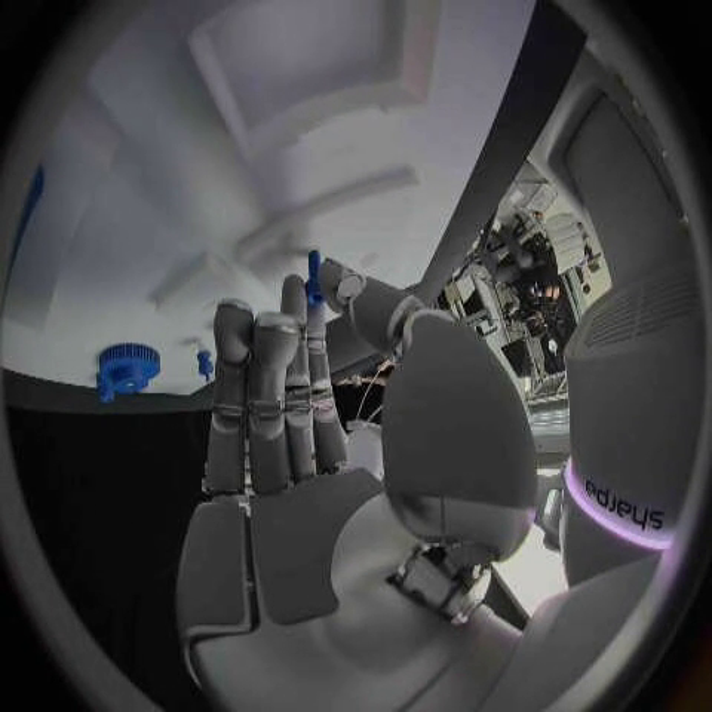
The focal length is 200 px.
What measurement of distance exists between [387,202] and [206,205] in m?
0.099

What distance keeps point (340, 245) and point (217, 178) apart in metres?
0.085

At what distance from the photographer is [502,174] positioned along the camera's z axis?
111mm

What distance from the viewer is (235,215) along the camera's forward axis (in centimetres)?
7.9

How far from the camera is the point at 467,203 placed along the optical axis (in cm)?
14.0

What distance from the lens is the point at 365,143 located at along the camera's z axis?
0.071 meters

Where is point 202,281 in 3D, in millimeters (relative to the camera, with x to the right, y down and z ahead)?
(-93, -38, 101)

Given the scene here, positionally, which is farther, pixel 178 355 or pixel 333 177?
pixel 178 355

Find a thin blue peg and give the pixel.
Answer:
[313,273]

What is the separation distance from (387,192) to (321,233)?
4.4 cm

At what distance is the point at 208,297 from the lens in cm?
11.5

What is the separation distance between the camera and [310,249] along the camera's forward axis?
122 mm

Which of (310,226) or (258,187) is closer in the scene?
(258,187)

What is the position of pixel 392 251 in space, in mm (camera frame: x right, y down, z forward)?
(36, -73, 162)

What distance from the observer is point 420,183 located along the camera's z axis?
0.333 ft

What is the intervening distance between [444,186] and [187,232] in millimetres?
155

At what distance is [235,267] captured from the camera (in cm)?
10.7

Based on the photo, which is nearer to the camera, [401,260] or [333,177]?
[333,177]
